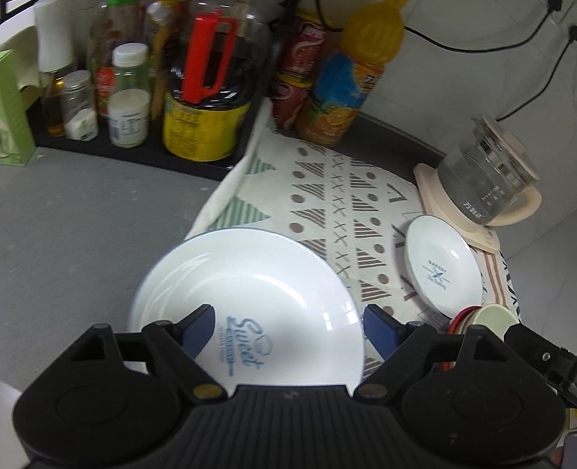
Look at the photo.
The camera is separated from the spot at pixel (330, 321) by 26.0 centimetres.
The spot at pixel (279, 295) appears at a camera distance of 26.7 centimetres.
Judging by eye, the spot at pixel (82, 180) is 26.7 centimetres from the camera.
The distance from the camera to the spot at pixel (455, 208) is 40.9 centimetres.
Comparing how far the spot at pixel (466, 74) and the spot at pixel (183, 23) are from the camera, the nearer is the spot at pixel (183, 23).
